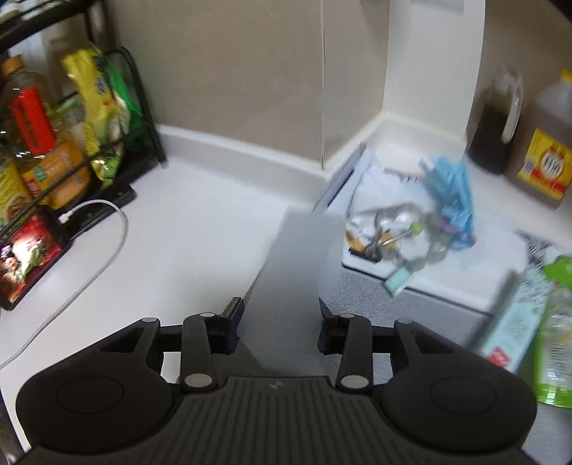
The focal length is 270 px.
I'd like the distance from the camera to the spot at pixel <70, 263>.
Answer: approx. 28.0 cm
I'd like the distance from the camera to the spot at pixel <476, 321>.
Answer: approx. 19.3 cm
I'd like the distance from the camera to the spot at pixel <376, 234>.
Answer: approx. 26.0 cm
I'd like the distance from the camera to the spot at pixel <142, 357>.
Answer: approx. 6.6 cm
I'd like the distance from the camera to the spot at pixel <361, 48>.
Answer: approx. 23.6 cm
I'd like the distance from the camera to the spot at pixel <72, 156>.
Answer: approx. 27.9 cm
